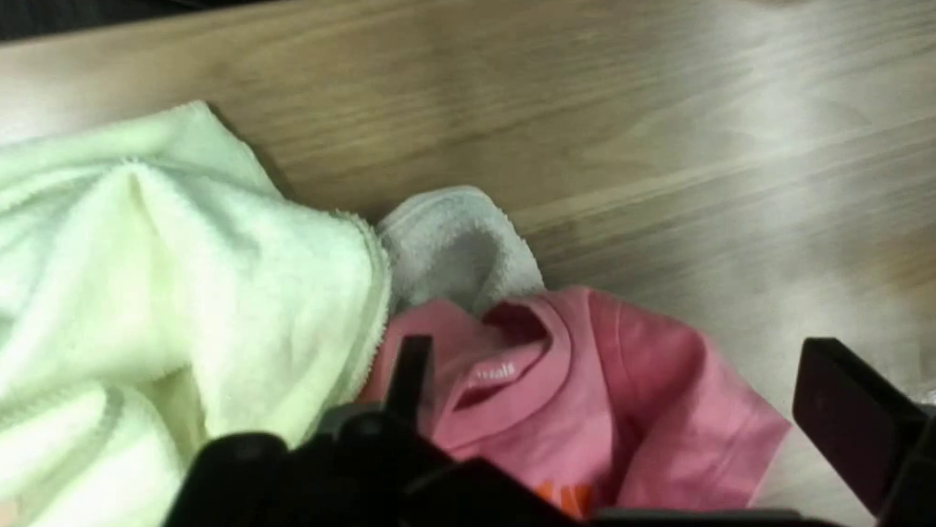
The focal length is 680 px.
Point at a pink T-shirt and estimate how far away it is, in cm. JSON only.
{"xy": [583, 433], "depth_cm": 22.5}
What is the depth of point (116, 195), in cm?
20.0
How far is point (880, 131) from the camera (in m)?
0.359
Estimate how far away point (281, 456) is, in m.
0.108
